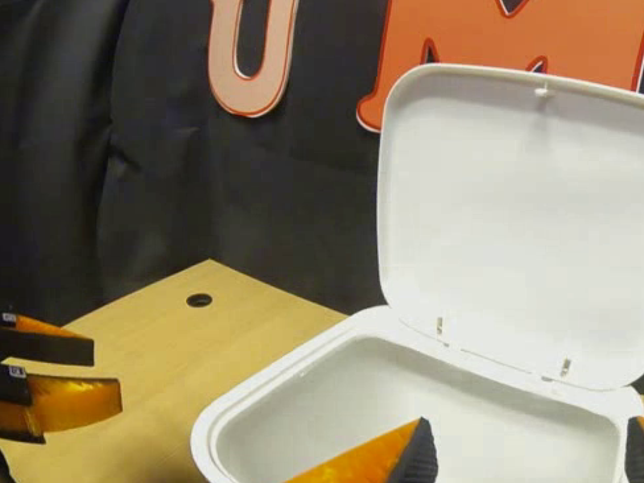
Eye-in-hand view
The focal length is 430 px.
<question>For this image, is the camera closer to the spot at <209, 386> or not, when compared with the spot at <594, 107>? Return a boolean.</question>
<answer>False</answer>
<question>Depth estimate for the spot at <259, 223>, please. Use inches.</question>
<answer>29</answer>
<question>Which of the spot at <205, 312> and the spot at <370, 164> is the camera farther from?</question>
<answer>spot at <205, 312></answer>
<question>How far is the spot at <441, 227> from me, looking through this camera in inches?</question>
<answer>9</answer>
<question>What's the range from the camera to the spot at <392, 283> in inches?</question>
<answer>11</answer>
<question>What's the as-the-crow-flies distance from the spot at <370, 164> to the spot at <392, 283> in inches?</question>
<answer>11</answer>
